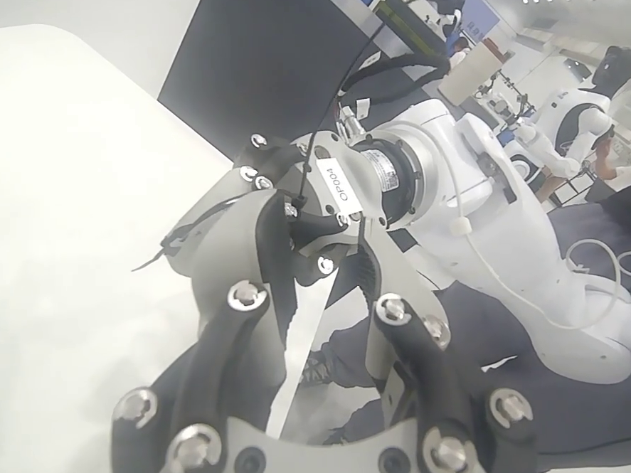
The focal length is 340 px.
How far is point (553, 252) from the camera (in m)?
0.299
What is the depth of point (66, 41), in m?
0.495
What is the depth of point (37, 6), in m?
1.447
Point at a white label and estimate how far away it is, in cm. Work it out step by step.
Pixel: (341, 188)
Endpoints: (327, 158), (350, 213)
Size in the image = √((350 − 327)² + (213 − 158)²) = 60 px
Real size ≈ 3.5 cm
Distance = focal length × real size ÷ size in the image = 340 × 3.5 ÷ 60 = 19.8 cm
